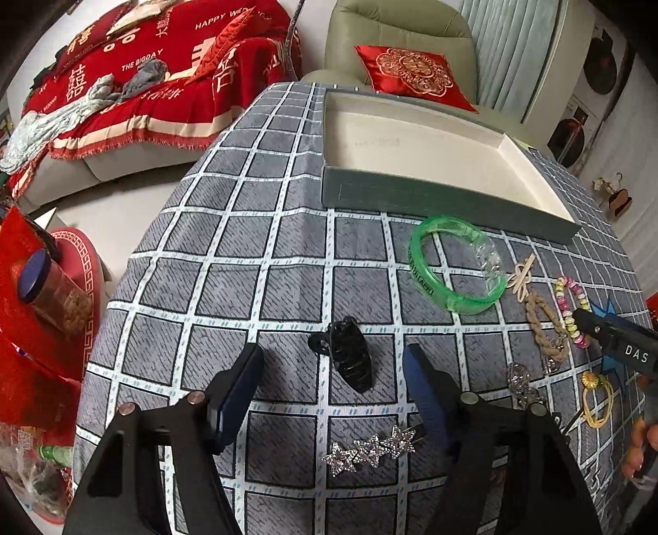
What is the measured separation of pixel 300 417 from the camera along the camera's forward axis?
10.8 centimetres

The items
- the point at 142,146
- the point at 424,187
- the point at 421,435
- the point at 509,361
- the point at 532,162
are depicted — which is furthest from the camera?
the point at 142,146

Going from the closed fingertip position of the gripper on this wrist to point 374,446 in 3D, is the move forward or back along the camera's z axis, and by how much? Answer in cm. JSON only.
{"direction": "back", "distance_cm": 2.9}

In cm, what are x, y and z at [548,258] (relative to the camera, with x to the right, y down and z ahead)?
(21.9, -2.4, 18.7)

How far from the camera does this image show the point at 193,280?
141 millimetres

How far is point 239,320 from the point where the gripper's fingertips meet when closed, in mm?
52

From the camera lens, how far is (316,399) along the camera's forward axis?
11.3 centimetres

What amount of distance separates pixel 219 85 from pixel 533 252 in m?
0.914

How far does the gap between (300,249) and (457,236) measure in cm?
12.2

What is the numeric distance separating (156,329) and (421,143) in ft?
1.030

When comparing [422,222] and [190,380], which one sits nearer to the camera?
[190,380]

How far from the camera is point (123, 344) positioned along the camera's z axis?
4.24 inches

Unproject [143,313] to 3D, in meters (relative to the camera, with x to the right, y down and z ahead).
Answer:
(-0.114, 0.019, 0.121)

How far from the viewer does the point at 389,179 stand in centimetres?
15.7

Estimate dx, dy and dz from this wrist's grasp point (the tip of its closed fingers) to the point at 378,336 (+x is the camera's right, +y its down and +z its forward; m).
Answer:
(0.026, -0.005, 0.003)

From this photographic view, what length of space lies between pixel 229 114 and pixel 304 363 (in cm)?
89.0

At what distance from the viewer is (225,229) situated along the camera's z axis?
166 mm

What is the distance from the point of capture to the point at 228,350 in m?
0.123

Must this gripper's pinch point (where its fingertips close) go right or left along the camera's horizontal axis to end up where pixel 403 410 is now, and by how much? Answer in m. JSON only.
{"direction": "right", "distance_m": 0.036}

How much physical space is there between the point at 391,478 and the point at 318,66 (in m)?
1.748

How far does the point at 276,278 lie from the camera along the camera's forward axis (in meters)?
0.149

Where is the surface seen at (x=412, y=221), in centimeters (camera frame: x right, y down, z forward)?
(6.2, -4.6, 18.4)

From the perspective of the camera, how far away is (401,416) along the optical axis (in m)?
0.111

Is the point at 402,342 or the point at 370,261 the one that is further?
the point at 370,261

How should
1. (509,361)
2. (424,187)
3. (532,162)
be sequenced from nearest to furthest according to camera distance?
1. (509,361)
2. (424,187)
3. (532,162)

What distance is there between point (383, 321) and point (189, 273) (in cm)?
12.2

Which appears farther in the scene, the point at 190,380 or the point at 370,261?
the point at 370,261
